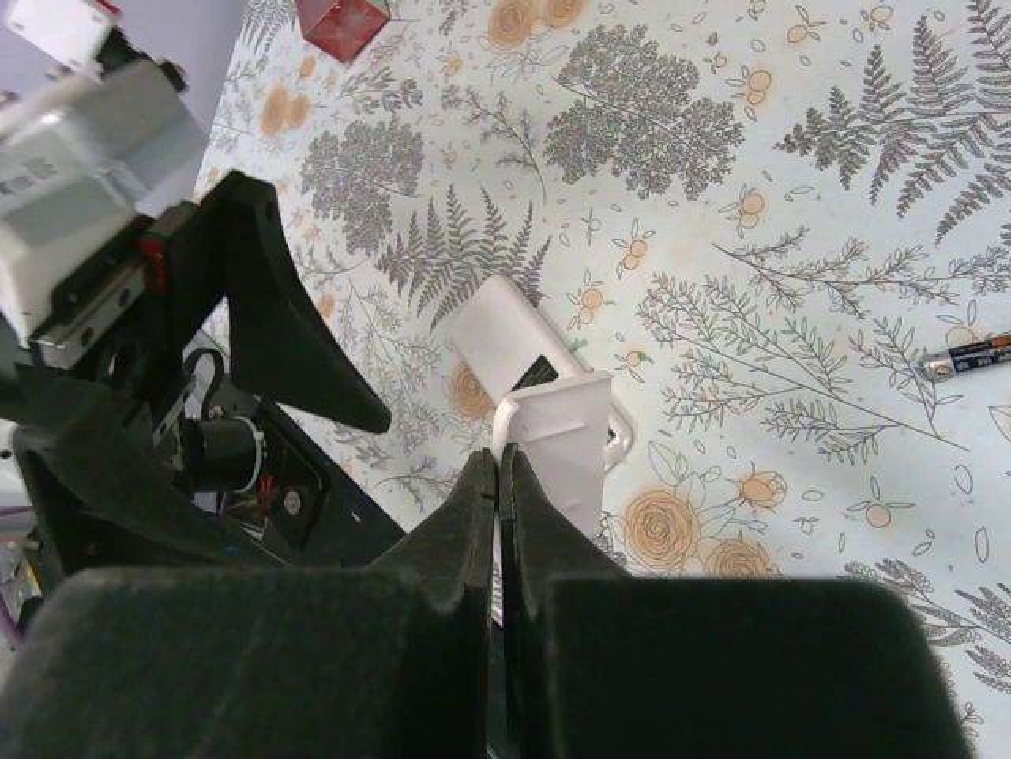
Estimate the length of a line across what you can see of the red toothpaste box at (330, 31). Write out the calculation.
True size ≈ 5.5 cm
Edges: (302, 31), (376, 31)
Size in the image = 376 - 302 = 74 px
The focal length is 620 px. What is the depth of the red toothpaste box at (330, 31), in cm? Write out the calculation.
Distance from the camera = focal length × true size / size in the image = 620 × 5.5 / 74 = 46.1 cm
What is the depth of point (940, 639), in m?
0.24
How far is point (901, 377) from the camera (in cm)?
25.1
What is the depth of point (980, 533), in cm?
23.2
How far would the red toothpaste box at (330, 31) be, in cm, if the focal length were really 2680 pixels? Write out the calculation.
Distance from the camera = focal length × true size / size in the image = 2680 × 5.5 / 74 = 199.2 cm
